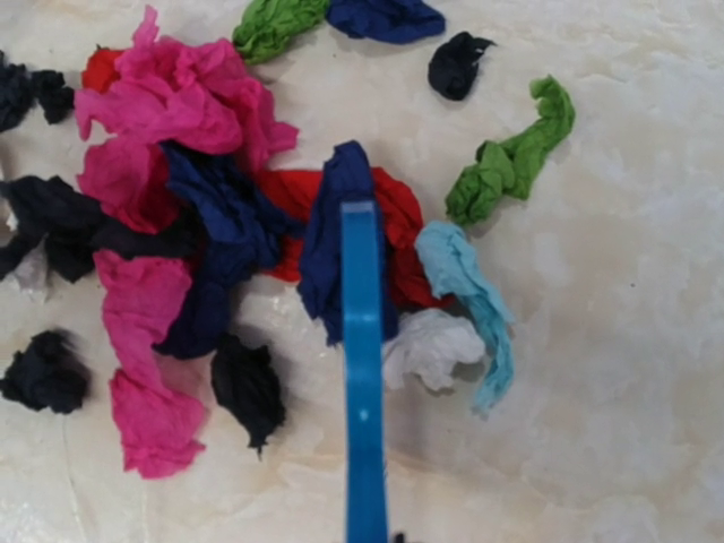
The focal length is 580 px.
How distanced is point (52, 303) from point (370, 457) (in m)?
0.19

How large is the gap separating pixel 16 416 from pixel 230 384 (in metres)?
0.11

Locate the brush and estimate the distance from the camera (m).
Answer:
(362, 339), 0.116 m

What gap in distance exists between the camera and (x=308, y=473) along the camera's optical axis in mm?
225

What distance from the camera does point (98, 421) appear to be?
23.1 centimetres

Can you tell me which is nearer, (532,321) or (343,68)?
(532,321)

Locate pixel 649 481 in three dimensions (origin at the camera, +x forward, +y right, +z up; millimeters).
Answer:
(221, 124, -89)

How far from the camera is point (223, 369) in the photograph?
0.714 ft

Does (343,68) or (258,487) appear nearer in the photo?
(258,487)

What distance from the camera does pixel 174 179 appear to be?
0.674 ft

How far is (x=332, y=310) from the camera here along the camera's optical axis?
9.18 inches

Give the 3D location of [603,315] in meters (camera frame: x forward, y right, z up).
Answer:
(0.240, 0.108, -0.019)

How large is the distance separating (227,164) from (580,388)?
0.17 metres

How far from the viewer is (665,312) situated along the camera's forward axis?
0.24 m

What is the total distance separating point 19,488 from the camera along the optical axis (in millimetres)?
223

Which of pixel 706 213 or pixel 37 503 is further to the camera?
pixel 706 213

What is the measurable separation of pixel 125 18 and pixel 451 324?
23.7 centimetres

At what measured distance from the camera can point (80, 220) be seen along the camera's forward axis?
198 mm
